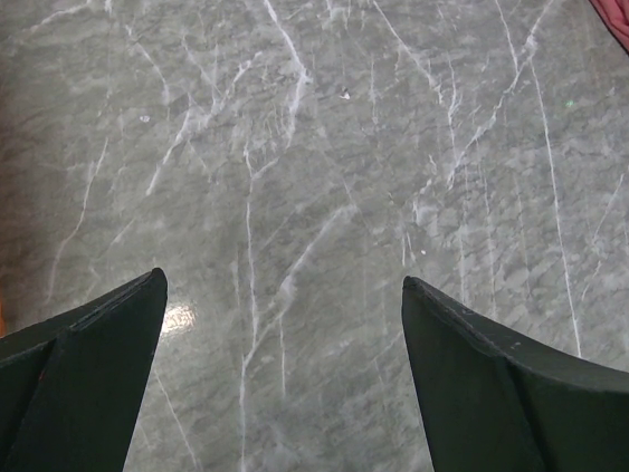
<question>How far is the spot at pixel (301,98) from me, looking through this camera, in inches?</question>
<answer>15.4 in.</answer>
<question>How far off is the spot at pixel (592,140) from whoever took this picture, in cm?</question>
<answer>45.5 cm.</answer>
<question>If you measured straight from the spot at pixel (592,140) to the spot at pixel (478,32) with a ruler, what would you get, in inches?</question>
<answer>6.4 in.</answer>
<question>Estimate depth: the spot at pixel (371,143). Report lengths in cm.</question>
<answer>39.4 cm.</answer>
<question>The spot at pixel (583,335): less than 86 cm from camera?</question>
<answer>Yes.</answer>
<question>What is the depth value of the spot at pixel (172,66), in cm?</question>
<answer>37.1 cm.</answer>
